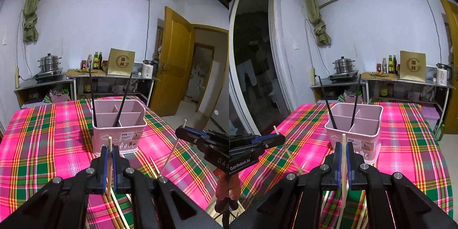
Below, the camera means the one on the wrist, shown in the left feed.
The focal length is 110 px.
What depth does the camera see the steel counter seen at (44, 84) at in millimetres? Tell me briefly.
928mm or so.
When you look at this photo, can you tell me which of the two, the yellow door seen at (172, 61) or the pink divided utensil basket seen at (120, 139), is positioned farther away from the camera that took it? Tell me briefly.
The farther one is the yellow door.
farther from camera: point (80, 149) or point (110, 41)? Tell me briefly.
Point (110, 41) is the more distant one.
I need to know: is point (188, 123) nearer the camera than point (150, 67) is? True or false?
false
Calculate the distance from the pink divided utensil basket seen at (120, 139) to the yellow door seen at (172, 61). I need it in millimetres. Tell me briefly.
Looks like 1648mm.
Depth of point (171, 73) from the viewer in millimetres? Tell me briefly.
Roughly 1478mm from the viewpoint.
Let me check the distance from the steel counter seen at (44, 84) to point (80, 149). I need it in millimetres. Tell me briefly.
They're about 968mm apart.
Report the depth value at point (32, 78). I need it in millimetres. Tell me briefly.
Maybe 1092mm.
